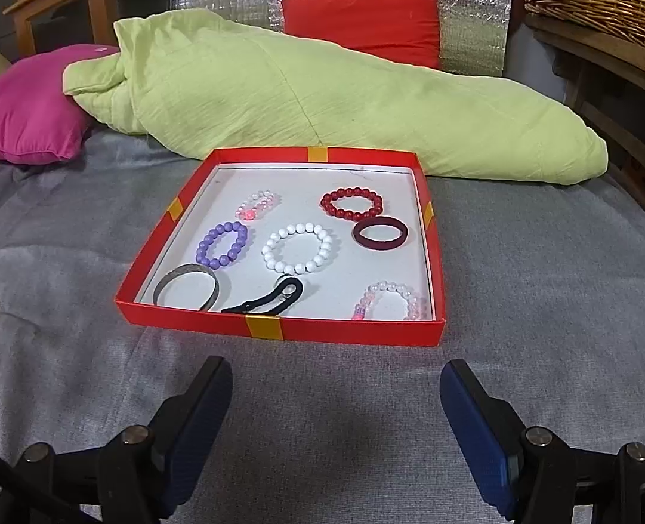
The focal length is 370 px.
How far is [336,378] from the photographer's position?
0.248 meters

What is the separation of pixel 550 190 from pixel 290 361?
0.417m

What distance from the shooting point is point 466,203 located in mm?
405

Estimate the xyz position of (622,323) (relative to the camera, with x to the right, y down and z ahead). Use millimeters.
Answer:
(286, 58, 261)

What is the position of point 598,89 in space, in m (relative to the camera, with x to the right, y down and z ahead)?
(0.799, -0.508, 0.754)

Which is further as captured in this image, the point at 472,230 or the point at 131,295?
the point at 472,230

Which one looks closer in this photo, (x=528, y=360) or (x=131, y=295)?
(x=528, y=360)

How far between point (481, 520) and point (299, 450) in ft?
0.408

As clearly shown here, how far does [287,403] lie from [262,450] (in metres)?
0.037

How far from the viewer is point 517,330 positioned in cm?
26.9

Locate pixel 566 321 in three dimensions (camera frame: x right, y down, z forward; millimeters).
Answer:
(216, 53, 270)

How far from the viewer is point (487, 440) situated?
7.3 centimetres

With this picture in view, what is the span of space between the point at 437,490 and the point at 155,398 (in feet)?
0.665

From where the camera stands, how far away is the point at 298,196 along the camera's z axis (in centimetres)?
41.0

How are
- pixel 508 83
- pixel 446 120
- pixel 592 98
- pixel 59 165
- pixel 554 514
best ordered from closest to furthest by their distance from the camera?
pixel 554 514
pixel 446 120
pixel 508 83
pixel 59 165
pixel 592 98

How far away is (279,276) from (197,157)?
28.7cm

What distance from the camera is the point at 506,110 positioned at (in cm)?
41.2

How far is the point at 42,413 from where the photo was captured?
0.715ft

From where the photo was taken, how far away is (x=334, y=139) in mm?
458

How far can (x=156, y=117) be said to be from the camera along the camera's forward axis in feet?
1.499

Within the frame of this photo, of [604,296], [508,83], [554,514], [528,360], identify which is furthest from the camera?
[508,83]

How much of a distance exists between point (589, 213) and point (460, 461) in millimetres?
382

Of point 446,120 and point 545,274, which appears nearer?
point 545,274
